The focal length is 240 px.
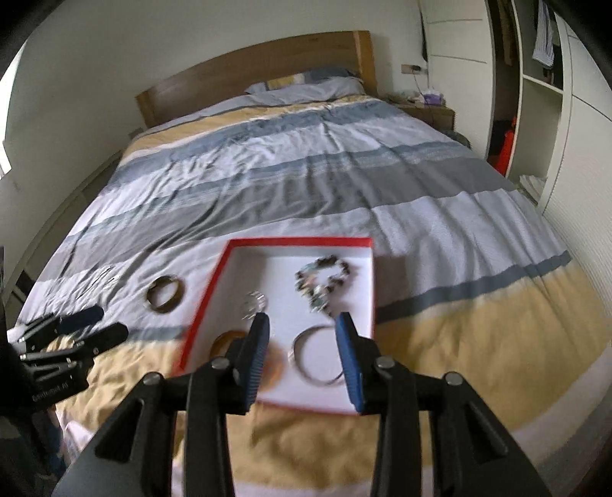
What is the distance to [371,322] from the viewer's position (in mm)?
226

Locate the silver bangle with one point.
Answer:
[318,359]

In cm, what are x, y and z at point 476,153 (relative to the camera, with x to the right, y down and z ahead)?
(111.7, -67.0, 109.0)

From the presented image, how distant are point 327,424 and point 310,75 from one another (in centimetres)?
174.1

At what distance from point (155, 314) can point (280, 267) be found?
218 millimetres

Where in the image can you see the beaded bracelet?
[325,279]

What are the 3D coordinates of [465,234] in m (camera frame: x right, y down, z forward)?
(0.246, -0.034, 0.293)

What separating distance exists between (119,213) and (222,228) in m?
0.531

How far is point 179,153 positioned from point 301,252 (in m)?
0.988

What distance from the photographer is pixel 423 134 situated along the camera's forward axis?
0.581 meters

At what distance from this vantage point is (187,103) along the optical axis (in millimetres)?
1345

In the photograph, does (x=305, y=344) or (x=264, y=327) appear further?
(x=305, y=344)

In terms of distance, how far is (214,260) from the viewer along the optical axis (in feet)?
1.220

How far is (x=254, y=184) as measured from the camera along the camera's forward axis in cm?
52.1

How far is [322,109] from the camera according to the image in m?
0.981

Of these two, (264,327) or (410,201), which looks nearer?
(264,327)

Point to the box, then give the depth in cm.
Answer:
(298, 241), 31.5 cm

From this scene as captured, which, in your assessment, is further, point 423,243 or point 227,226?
point 227,226

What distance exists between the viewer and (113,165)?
1.494 m

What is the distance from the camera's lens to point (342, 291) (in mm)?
285
